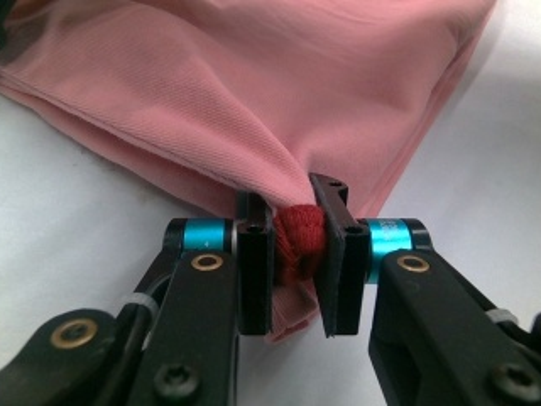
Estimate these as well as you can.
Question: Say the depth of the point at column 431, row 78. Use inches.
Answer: The camera is 6.8 inches from the point at column 431, row 78.

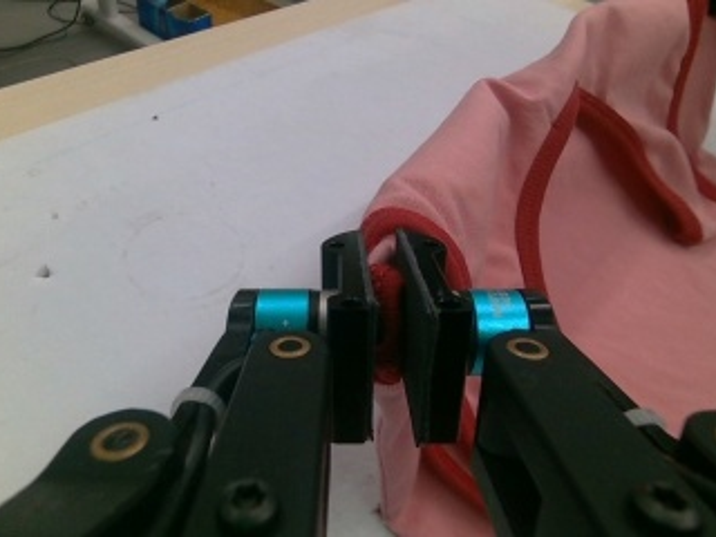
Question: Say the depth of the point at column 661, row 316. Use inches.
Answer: The camera is 9.0 inches from the point at column 661, row 316.

